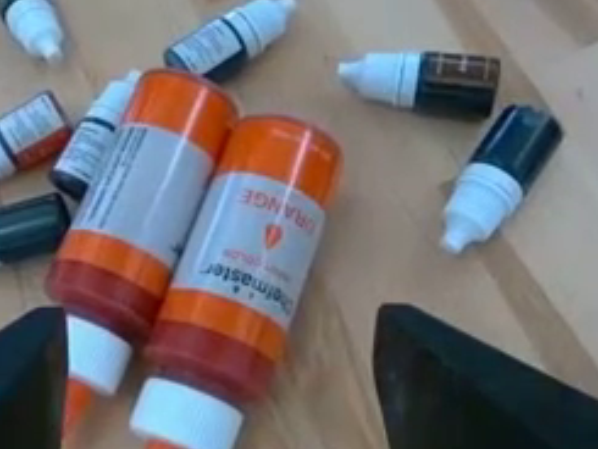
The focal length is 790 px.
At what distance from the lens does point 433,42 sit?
279mm

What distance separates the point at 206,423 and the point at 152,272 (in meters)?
0.044

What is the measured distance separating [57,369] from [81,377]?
117mm

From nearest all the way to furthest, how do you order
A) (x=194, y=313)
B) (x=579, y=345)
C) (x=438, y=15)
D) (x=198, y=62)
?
(x=194, y=313) → (x=579, y=345) → (x=198, y=62) → (x=438, y=15)

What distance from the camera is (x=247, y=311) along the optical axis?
20.5 centimetres

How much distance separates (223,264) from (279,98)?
0.274 ft

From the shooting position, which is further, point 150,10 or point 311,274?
point 150,10

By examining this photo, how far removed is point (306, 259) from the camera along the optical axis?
0.728ft

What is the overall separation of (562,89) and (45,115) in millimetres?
167

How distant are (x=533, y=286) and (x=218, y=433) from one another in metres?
0.102

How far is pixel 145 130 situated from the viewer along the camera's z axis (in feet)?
0.745

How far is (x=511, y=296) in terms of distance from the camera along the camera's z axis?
24.1 cm

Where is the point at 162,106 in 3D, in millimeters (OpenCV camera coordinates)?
(-41, -35, 231)

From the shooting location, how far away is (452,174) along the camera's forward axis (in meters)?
0.258

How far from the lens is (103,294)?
0.208m

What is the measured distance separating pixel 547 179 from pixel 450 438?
0.181 m

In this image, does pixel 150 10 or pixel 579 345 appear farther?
pixel 150 10

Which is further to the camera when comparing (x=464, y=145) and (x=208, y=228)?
(x=464, y=145)

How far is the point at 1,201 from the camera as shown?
0.257m

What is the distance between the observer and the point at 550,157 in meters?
0.247

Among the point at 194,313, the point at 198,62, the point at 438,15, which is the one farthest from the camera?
the point at 438,15

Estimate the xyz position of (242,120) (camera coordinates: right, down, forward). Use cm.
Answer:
(-1.7, -3.0, 23.3)

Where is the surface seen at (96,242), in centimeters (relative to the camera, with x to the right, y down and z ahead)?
(-5.6, 0.5, 21.2)
